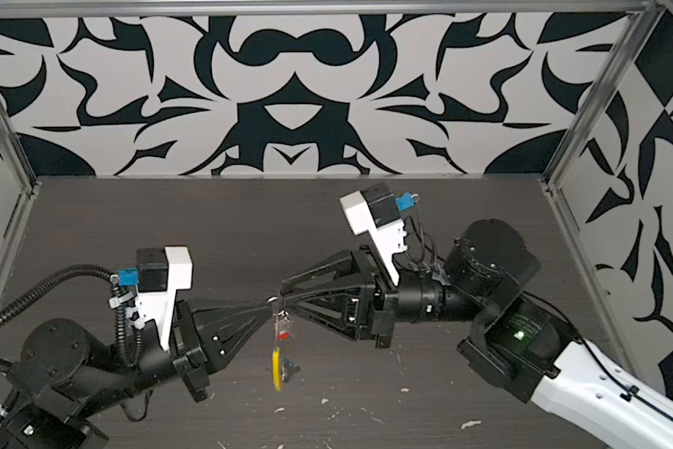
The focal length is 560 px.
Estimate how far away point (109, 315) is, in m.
0.48
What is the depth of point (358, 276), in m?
0.52
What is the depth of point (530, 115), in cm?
115.9
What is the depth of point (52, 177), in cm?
126.4
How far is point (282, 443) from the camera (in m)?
0.87
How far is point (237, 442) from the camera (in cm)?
86.9
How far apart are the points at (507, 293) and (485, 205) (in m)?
0.81
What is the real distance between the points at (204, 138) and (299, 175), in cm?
23.1
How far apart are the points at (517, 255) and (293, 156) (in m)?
0.79
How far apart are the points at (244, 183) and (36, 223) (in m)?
0.46
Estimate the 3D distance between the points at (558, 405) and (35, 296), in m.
0.46
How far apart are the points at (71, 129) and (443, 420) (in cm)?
91.8
